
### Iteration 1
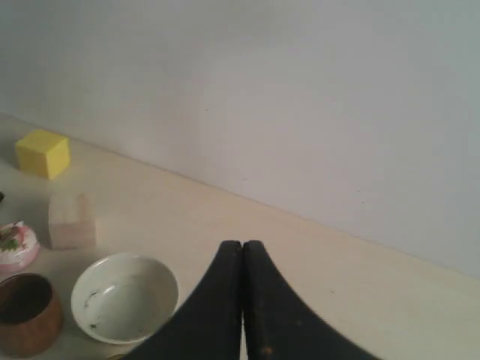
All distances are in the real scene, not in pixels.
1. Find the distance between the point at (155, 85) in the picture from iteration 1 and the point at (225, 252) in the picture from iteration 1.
22.8 inches

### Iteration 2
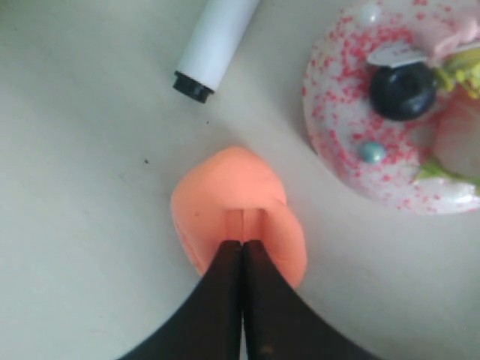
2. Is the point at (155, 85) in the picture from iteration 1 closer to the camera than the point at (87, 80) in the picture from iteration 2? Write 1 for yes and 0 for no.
0
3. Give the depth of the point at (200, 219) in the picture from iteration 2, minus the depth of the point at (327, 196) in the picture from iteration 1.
-21.1 inches
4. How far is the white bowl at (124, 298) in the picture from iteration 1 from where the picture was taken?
19.4 inches
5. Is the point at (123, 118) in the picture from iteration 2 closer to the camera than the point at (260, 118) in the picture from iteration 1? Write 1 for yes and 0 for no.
1
